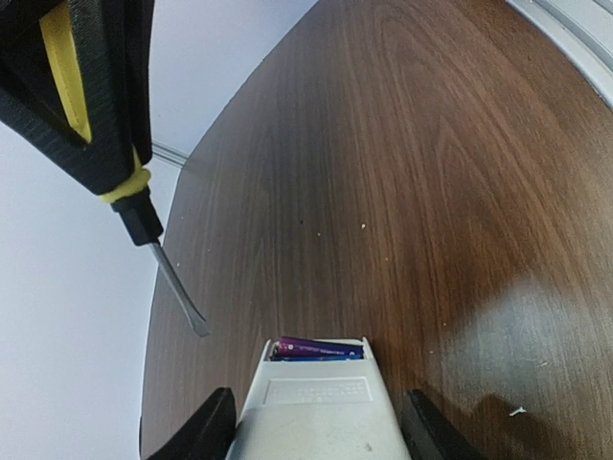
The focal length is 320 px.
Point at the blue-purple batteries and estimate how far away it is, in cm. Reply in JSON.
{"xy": [316, 348], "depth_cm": 15.0}
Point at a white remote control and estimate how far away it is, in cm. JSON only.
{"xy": [316, 417], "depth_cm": 9.1}
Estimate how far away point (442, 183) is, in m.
0.160
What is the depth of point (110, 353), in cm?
51.8
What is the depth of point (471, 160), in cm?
14.9
